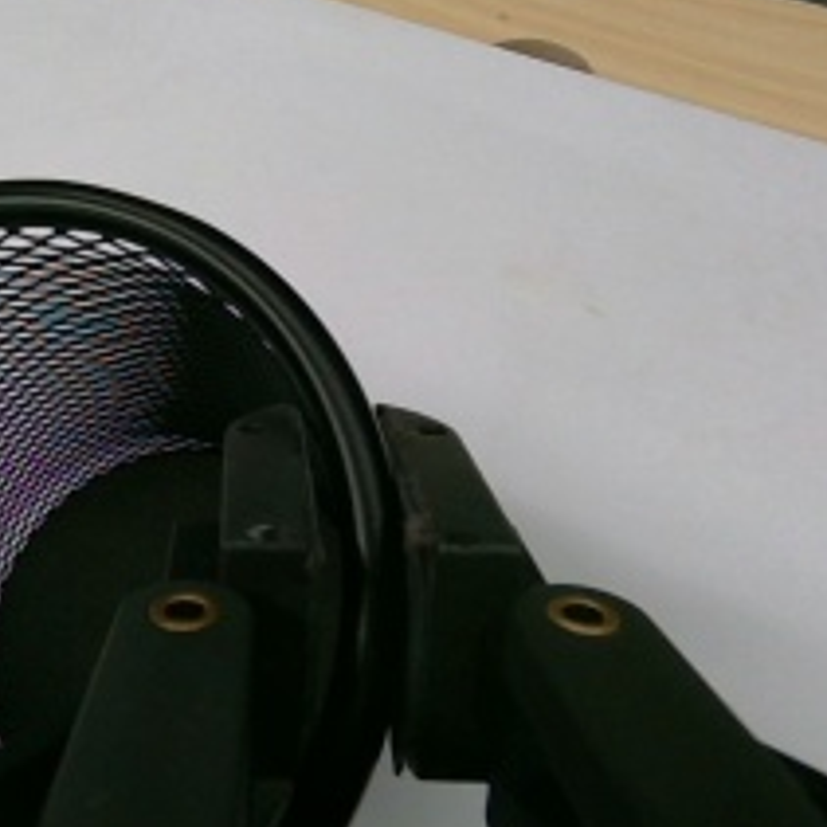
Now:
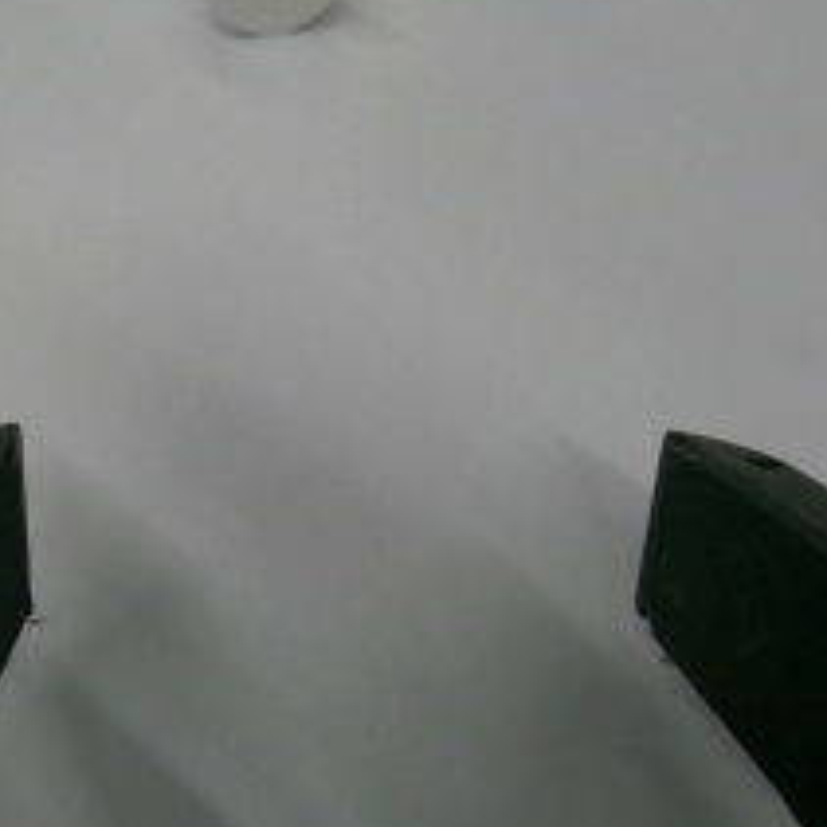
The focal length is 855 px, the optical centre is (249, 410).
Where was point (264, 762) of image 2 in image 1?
out of view
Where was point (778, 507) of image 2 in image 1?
on the gripper
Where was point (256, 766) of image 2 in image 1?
out of view
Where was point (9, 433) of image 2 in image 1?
on the gripper
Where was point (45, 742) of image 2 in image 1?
out of view
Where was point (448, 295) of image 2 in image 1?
out of view
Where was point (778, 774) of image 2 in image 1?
on the gripper
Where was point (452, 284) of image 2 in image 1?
out of view
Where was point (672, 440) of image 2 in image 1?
on the gripper
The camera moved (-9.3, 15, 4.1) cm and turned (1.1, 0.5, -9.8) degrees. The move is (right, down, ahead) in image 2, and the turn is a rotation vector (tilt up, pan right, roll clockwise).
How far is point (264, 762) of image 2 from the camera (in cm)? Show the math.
Match in image 1: out of view, so can't triangulate
Depth ≈ 10.4 cm
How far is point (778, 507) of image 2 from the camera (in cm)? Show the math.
Match in image 1: it moves with the camera, so can't triangulate
Depth ≈ 7.3 cm
